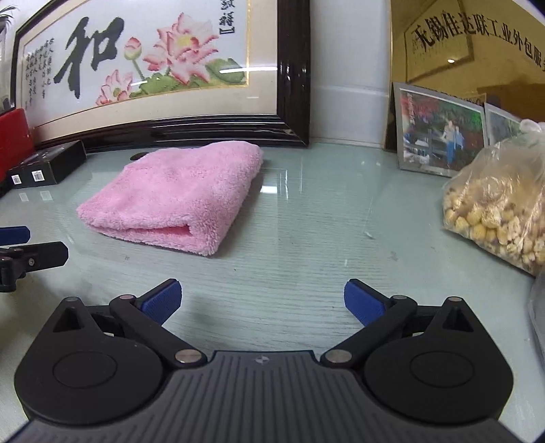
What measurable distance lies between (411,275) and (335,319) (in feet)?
0.25

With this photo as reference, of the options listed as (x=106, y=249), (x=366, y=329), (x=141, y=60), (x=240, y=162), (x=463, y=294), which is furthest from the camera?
(x=141, y=60)

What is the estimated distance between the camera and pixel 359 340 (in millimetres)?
62

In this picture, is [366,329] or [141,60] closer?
[366,329]

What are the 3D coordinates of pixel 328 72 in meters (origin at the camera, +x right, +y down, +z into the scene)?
(0.106, -0.251, 0.359)

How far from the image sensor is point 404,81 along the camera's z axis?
30.4 centimetres

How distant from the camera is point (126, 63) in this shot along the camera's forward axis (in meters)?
0.34

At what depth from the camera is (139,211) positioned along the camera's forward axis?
19.6 centimetres

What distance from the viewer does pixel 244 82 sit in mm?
337

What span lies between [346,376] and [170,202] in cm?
18.9

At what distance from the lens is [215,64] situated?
13.05 inches

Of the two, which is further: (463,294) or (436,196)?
(436,196)

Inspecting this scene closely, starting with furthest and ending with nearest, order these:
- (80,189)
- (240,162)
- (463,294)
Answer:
(80,189), (240,162), (463,294)

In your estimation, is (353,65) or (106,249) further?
(353,65)

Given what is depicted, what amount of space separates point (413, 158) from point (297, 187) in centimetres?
18.5

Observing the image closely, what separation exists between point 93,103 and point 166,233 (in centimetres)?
41.3

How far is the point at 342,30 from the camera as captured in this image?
0.31 m

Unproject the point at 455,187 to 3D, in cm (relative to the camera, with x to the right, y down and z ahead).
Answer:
(19.9, -3.7, 20.7)

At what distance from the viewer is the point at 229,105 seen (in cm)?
35.6

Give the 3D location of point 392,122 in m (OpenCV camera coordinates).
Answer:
(0.200, -0.156, 0.337)

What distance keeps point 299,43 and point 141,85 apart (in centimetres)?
27.3

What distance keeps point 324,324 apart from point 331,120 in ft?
1.18

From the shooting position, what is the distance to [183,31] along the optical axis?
0.31m
